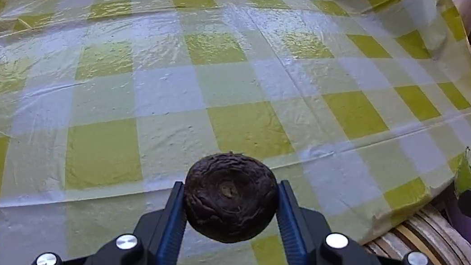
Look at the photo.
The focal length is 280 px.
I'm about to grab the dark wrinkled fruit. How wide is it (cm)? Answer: 3.8 cm
